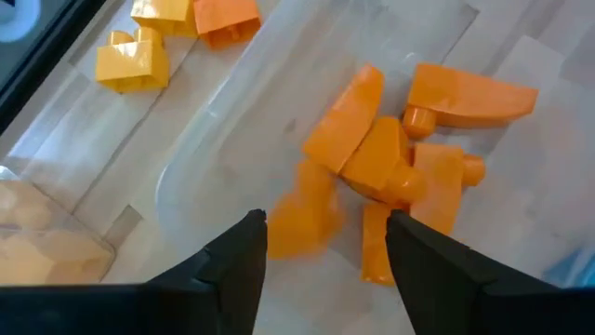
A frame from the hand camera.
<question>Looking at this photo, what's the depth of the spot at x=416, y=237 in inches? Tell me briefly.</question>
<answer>It's 3.2 in away.</answer>
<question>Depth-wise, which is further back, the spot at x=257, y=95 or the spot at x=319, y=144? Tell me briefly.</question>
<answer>That would be the spot at x=257, y=95.</answer>
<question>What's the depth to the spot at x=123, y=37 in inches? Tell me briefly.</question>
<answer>About 12.3 in.</answer>
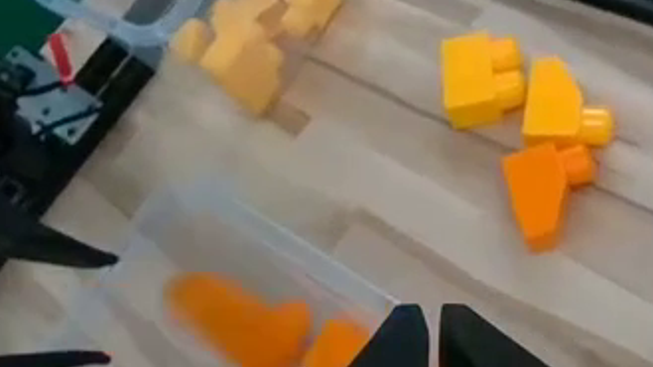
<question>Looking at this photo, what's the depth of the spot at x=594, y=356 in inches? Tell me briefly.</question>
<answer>It's 15.0 in away.</answer>
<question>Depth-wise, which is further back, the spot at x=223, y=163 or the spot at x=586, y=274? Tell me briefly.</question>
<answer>That would be the spot at x=223, y=163.</answer>
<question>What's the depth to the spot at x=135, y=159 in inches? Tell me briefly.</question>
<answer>About 25.2 in.</answer>
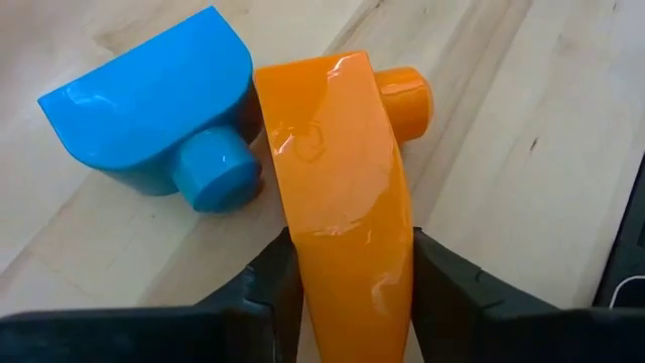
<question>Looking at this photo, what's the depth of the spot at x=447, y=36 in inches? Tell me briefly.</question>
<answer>It's 5.9 in away.</answer>
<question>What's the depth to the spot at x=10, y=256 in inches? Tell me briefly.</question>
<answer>About 4.5 in.</answer>
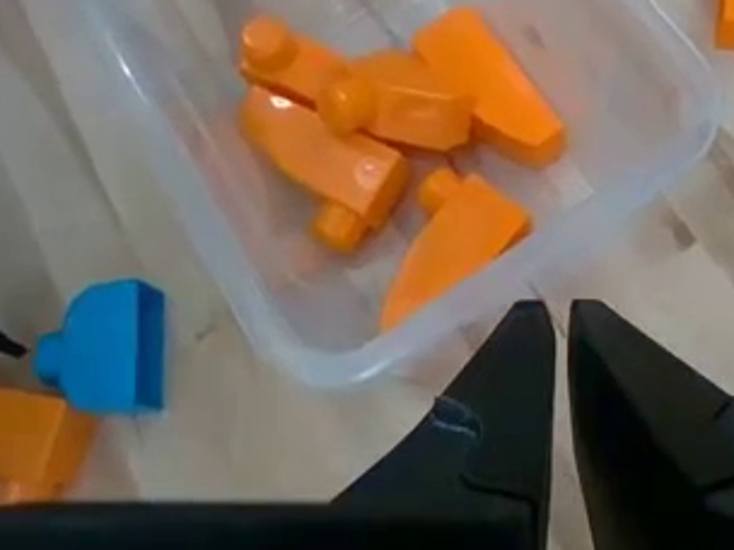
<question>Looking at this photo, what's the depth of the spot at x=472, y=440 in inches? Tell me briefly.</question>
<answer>It's 2.6 in away.</answer>
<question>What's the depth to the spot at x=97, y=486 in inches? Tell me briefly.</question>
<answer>About 16.9 in.</answer>
